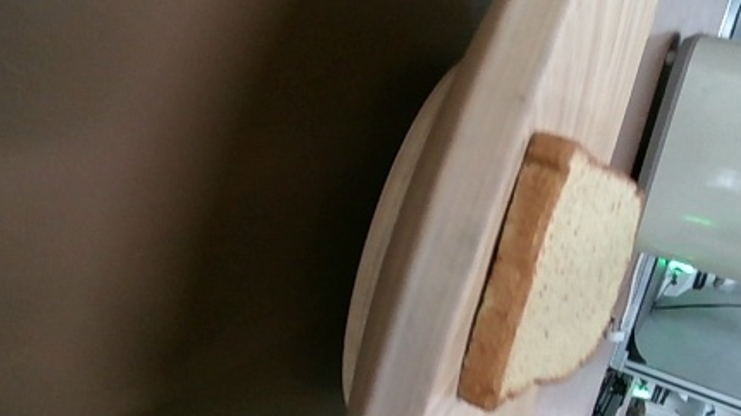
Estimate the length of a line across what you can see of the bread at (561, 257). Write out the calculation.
True size ≈ 7.3 cm
Edges: (521, 392), (592, 157)
Size in pixels = √((592 − 521)² + (392 − 157)²) = 245 px
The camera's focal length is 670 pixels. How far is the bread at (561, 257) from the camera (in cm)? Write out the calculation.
Distance from the camera = focal length × true size / size in pixels = 670 × 7.3 / 245 = 20.0 cm
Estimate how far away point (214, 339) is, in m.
0.153
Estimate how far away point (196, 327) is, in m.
0.146
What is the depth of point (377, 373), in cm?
9.5
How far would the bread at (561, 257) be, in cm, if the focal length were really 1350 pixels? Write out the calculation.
Distance from the camera = focal length × true size / size in pixels = 1350 × 7.3 / 245 = 40.2 cm
